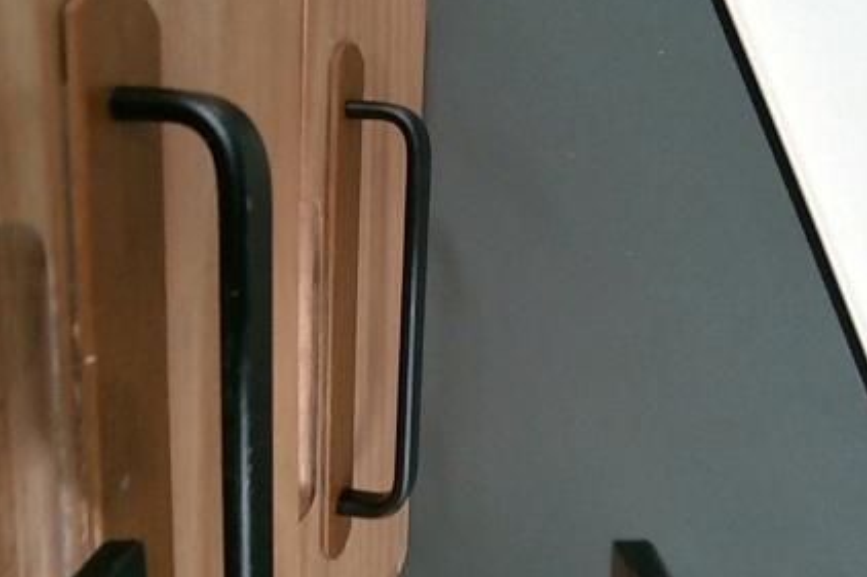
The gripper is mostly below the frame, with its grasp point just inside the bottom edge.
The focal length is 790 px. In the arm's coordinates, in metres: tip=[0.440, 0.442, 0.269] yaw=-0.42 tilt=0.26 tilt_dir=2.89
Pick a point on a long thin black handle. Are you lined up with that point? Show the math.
Long thin black handle: at (239, 407)
Where the gripper would land: (539, 291)
Gap right in the image ≈ -0.027 m
Gap up in the image ≈ 0.027 m (as if seen from straight overhead; perspective puts the point's pixel below the landing spot)
Image right, in the arm's axes = (cos(yaw), sin(yaw)) = (cos(-0.42), sin(-0.42)) = (0.913, -0.408)
Image up, in the arm's axes = (-sin(yaw), cos(yaw)) = (0.408, 0.913)
Move = gap right · image right + gap up · image up = -0.027 · (0.913, -0.408) + 0.027 · (0.408, 0.913) = (-0.014, 0.036) m
Goal = tip + move = (0.440, 0.442) + (-0.014, 0.036) = (0.426, 0.478) m
Length of the move = √((-0.014)² + 0.036²) = 0.039 m
Lined up (within 0.02 m)? 0.039 ≥ 0.02, so no
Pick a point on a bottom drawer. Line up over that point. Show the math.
Bottom drawer: at (368, 17)
Where the gripper would land: (539, 291)
Gap right in the image ≈ -0.058 m
Gap up in the image ≈ 0.132 m
Image right, in the arm's axes = (cos(yaw), sin(yaw)) = (cos(-0.42), sin(-0.42)) = (0.913, -0.408)
Image up, in the arm's axes = (-sin(yaw), cos(yaw)) = (0.408, 0.913)
Move = gap right · image right + gap up · image up = -0.058 · (0.913, -0.408) + 0.132 · (0.408, 0.913) = (0.001, 0.144) m
Goal = tip + move = (0.440, 0.442) + (0.001, 0.144) = (0.441, 0.586) m
Length of the move = √(0.001² + 0.144²) = 0.144 m
Lined up already (within 0.02 m)? 0.144 ≥ 0.02, so no
